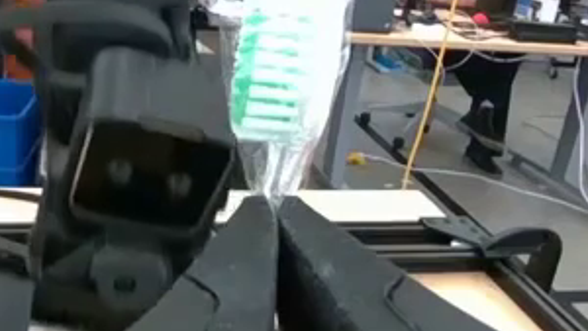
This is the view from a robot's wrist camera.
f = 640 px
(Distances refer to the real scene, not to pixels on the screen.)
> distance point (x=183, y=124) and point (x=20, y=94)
About 223cm.
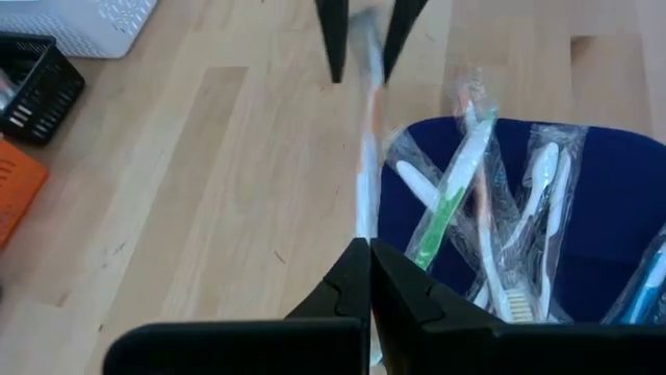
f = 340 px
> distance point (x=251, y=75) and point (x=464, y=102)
About 20cm.
